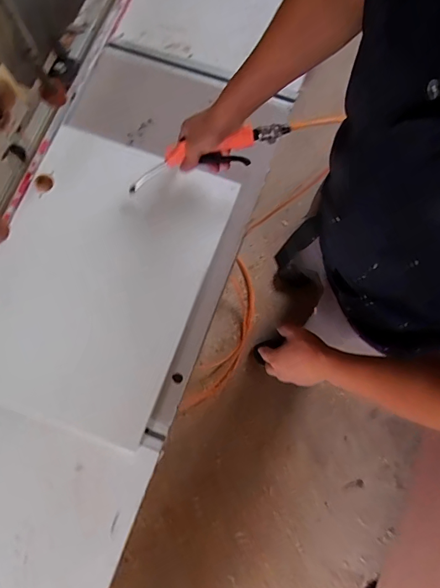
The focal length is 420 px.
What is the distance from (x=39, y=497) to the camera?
657 millimetres

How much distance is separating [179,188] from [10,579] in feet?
2.192

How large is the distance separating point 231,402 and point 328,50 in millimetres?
1127

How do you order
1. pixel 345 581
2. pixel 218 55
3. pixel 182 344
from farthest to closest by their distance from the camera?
pixel 345 581
pixel 218 55
pixel 182 344

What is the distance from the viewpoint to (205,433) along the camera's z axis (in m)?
1.397

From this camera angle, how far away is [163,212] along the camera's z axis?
76.5 cm

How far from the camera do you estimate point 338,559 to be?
4.285 ft

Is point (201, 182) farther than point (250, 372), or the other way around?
point (250, 372)

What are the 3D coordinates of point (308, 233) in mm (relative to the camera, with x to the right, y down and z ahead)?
(131, -89, 622)

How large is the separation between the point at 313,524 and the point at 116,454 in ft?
3.094

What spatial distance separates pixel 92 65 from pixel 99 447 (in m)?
0.700

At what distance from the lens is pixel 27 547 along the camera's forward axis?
63.7cm

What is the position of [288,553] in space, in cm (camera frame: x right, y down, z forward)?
(21.4, 80.5, 130.5)

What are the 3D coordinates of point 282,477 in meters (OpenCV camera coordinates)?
(0.205, 0.600, 1.373)

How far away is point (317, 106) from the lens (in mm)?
790

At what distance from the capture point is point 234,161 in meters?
0.690

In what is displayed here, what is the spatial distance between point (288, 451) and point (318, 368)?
91.2 cm

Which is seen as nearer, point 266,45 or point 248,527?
point 266,45

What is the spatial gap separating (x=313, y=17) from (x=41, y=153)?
20.38 inches

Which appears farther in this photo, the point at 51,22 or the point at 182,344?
the point at 51,22

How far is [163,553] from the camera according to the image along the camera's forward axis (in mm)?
1317

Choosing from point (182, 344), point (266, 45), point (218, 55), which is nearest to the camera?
point (266, 45)

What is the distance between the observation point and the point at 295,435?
1408 mm
